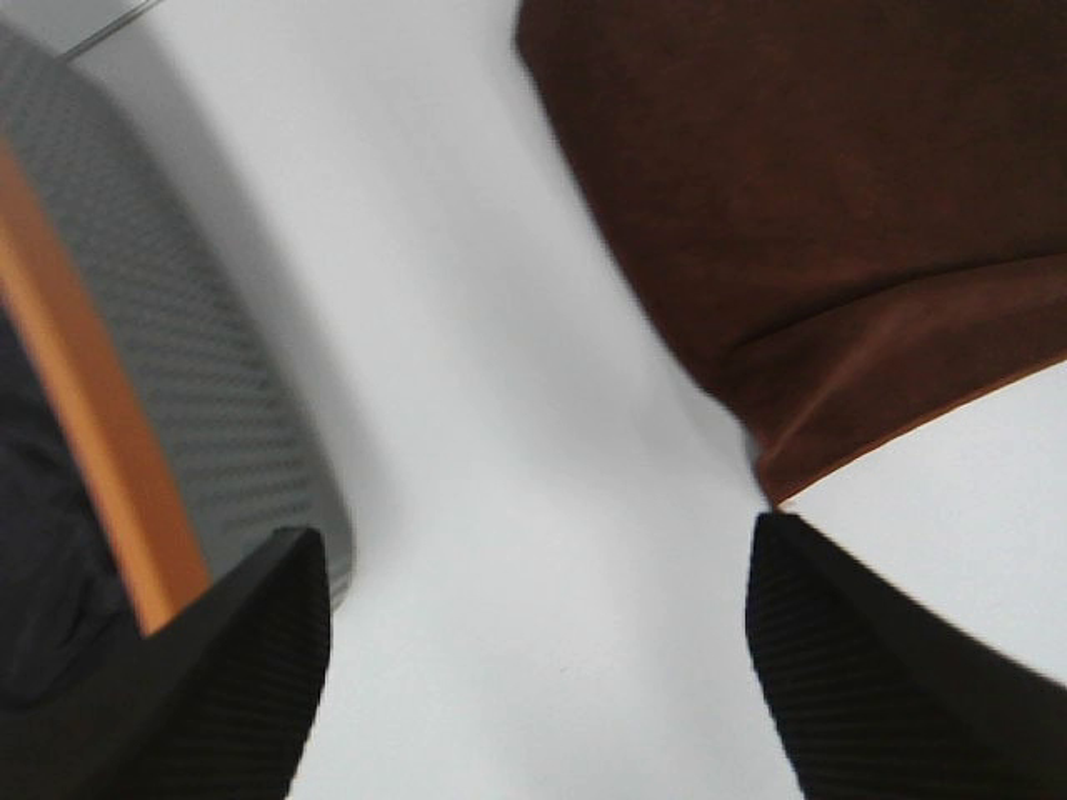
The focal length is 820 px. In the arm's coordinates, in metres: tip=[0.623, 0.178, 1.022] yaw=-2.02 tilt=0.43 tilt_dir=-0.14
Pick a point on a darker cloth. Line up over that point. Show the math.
Darker cloth: pixel (824, 182)
Spot straight below the gripper: (597, 453)
Gap right in the picture ≈ 0.108 m
Gap up in the picture ≈ 0.134 m
Picture right, in the arm's axes = (cos(yaw), sin(yaw)) = (cos(-2.02), sin(-2.02)) = (-0.434, -0.901)
Picture up, in the arm's axes = (-sin(yaw), cos(yaw)) = (0.901, -0.434)
Move = gap right × picture right + gap up × picture up = 0.108 × (-0.434, -0.901) + 0.134 × (0.901, -0.434) = (0.074, -0.155) m
New position = tip + move = (0.623, 0.178) + (0.074, -0.155) = (0.697, 0.023) m
Length of the move = √(0.074² + (-0.155)²) = 0.172 m
Lined up already (within 0.02 m)? 0.172 ≥ 0.02, so no
